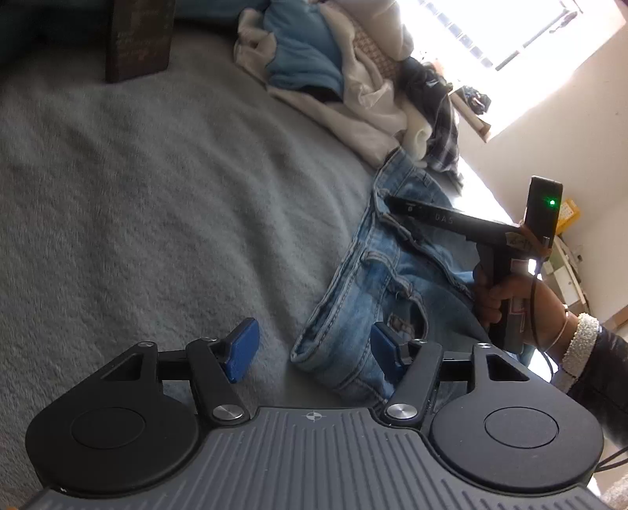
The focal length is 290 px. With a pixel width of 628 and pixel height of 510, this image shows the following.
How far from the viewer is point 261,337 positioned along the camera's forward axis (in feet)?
0.540

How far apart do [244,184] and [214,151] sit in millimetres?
40

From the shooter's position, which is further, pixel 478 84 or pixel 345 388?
pixel 478 84

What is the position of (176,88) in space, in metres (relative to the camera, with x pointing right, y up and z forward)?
(-0.133, 0.164, 0.227)

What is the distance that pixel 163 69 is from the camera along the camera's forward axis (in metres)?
0.232

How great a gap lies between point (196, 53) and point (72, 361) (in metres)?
0.351

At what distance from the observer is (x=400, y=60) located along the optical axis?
440 millimetres

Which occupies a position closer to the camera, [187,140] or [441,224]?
[187,140]

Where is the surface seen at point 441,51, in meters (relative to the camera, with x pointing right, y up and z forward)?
(1.024, 1.671, 1.770)

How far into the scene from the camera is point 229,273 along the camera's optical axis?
17.2cm

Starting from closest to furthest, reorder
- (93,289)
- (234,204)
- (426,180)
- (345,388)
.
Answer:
(93,289) → (345,388) → (234,204) → (426,180)

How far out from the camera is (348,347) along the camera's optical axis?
17.0 centimetres

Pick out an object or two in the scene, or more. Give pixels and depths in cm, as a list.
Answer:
- grey plush blanket [156,195]: 16.2 cm

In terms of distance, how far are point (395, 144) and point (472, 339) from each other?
12.18 inches

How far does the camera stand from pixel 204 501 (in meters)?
0.036

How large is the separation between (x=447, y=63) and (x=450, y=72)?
0.270 meters

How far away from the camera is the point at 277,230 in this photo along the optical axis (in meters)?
0.211

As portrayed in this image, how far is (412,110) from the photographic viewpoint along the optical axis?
1.465ft
